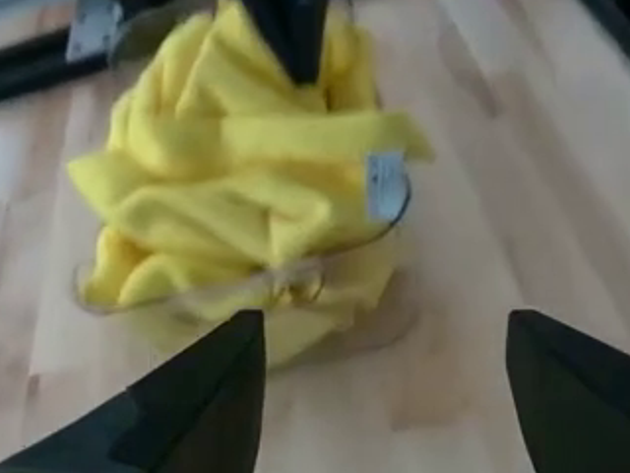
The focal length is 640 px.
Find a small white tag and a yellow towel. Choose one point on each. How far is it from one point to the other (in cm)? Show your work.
Small white tag: pixel (388, 178), depth ~ 30.1 cm
Yellow towel: pixel (221, 186), depth ~ 31.7 cm
Difference in the image plane ~ 8.2 cm
Depth difference = 31.7 - 30.1 = 1.6 cm
Straight-line distance = sqrt(difference in the image plane**2 + depth difference**2) = sqrt(8.2**2 + 1.6**2) = 8.4 cm
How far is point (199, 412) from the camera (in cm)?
6.9
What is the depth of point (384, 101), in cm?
49.1
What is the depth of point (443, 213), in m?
0.409
